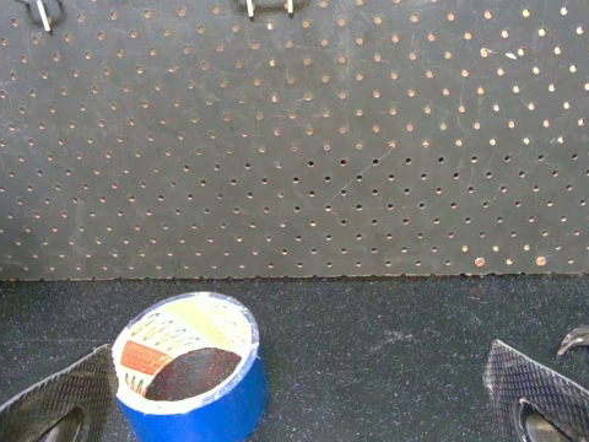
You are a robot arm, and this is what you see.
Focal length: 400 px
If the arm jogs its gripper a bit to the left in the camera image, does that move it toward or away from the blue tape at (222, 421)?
toward
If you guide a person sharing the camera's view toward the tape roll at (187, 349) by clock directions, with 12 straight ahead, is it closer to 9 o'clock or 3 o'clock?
9 o'clock
